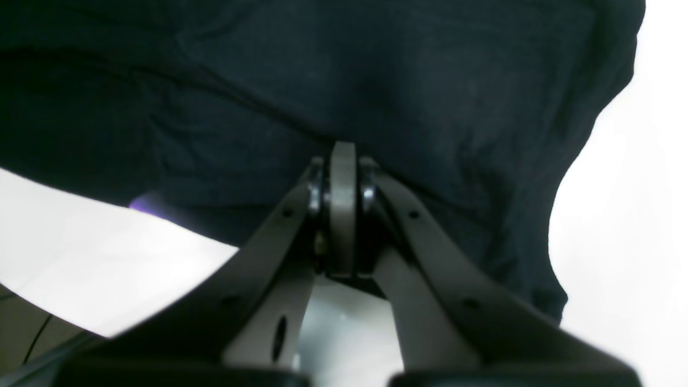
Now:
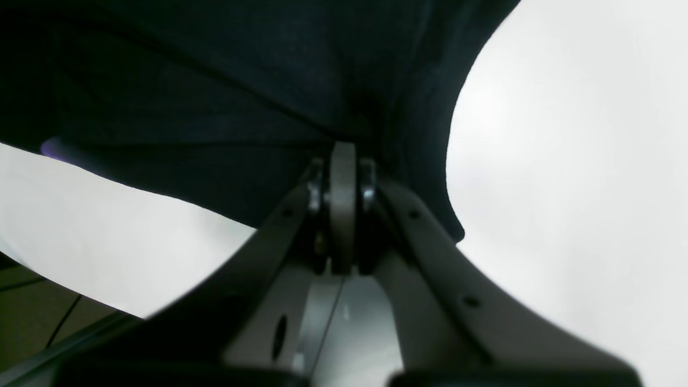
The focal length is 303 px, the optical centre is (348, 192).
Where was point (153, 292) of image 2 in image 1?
[125, 311]
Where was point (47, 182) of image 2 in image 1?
[19, 202]
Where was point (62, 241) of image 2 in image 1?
[34, 261]
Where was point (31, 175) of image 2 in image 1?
[3, 195]
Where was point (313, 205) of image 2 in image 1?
on the gripper
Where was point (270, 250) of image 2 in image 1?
on the gripper
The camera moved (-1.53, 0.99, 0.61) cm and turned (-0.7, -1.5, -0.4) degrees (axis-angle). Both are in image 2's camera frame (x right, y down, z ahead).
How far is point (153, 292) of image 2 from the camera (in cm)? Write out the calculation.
Match in image 1: (125, 311)
Lens distortion: small
Corrected for the turn = (125, 311) rotated by (0.7, 1.5, 0.4) degrees = (137, 303)
Shift in x = 137 − 153 = -16 px
Pixels from centre = 137 − 348 = -211 px
Depth = (focal length × move right − pixels from centre × move ahead) ÷ shift = (303 × (-1.53) − (-211) × 0.61) ÷ (-16) = (-463.59 − (-128.71)) ÷ (-16) = -334.88 ÷ (-16) = 20.9 cm
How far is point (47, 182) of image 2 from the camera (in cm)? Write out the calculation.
Match in image 1: (19, 202)
Lens distortion: too large to triangulate
Depth ≈ 20.7 cm
